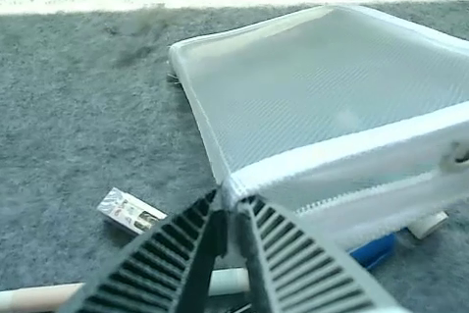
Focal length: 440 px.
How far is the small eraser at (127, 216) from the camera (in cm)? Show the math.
True size ≈ 1.7 cm
Edge pixels: (122, 227), (138, 199)
Size in the image = √((138 − 122)² + (227 − 199)²) = 32 px
Distance = focal length × true size ÷ size in the image = 440 × 1.7 ÷ 32 = 23.4 cm
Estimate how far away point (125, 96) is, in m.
0.316
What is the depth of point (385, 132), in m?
0.122
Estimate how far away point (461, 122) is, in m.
0.123
